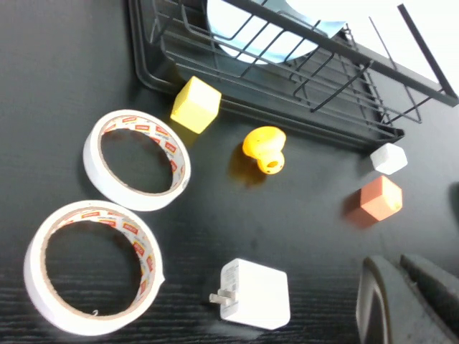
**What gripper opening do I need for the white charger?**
6.2 centimeters

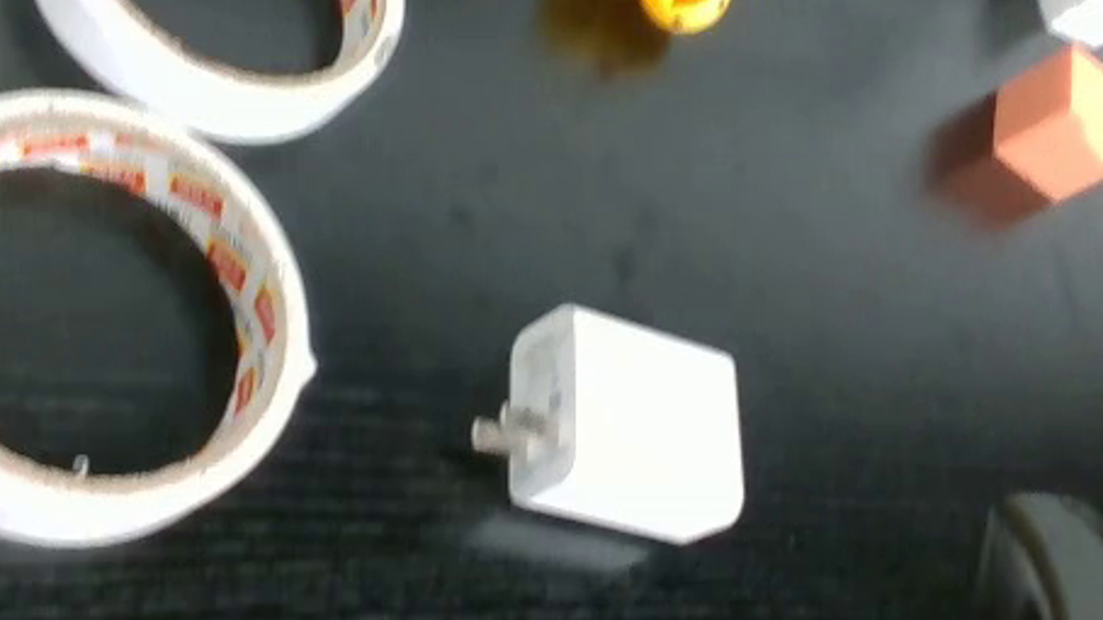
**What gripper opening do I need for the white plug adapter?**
6.1 centimeters

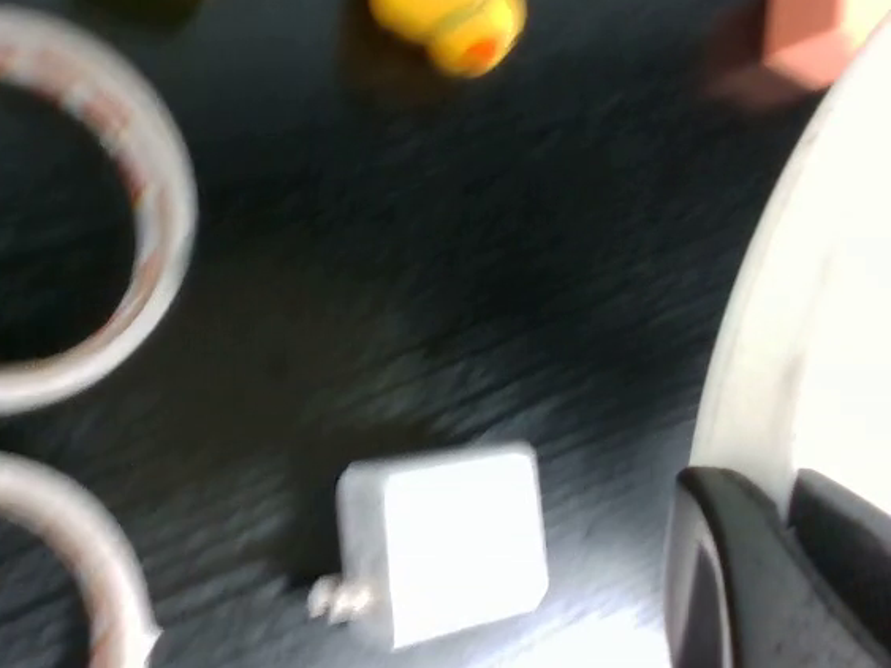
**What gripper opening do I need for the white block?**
6.3 centimeters

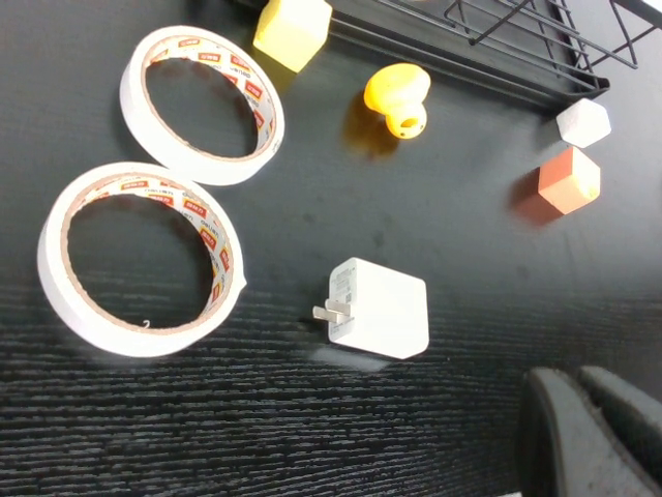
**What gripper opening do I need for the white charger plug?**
6.2 centimeters

